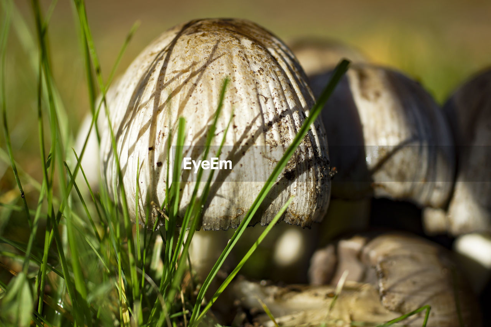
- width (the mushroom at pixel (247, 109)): 5 cm
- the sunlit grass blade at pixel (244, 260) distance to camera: 10 cm
